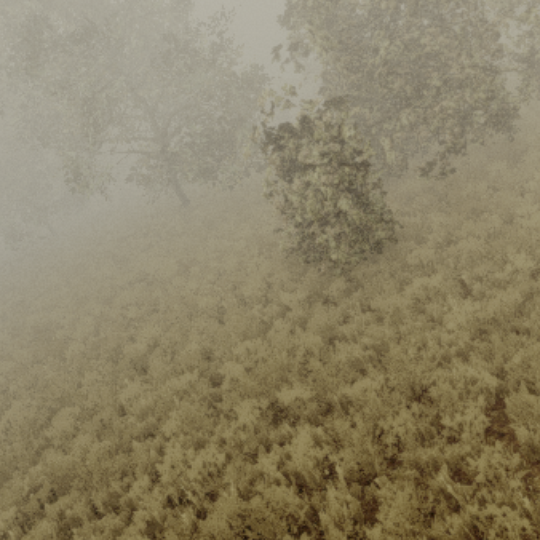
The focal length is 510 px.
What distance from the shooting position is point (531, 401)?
5932 millimetres

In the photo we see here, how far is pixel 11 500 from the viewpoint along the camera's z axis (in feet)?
27.1

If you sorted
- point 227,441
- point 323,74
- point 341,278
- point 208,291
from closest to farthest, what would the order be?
point 227,441, point 341,278, point 208,291, point 323,74

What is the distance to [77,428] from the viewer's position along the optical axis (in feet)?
33.5

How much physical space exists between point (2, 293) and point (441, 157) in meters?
23.1

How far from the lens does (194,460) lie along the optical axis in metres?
7.65

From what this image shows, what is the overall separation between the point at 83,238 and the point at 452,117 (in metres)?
24.3

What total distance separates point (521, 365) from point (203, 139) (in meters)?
16.6

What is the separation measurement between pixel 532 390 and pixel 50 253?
31.4 metres

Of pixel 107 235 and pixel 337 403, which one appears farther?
pixel 107 235

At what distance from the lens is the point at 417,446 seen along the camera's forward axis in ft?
22.3

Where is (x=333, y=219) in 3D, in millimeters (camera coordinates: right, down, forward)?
(1133, -1012, 10092)

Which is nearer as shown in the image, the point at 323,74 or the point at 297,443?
the point at 297,443

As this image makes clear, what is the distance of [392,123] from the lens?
43.6ft

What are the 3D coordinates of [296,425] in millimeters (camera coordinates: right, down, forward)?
(303, 2205, 7836)

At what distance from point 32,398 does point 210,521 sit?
7.97 metres

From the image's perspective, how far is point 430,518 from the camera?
5784 mm

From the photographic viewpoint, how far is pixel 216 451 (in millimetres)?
7306

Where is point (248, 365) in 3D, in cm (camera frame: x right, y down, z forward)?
(-44, 160, 909)

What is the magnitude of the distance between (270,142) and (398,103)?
4.88 metres

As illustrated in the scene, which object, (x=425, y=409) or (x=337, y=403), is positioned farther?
(x=337, y=403)

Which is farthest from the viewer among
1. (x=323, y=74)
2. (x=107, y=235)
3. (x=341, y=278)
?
(x=107, y=235)

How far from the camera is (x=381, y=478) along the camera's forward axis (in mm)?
6164
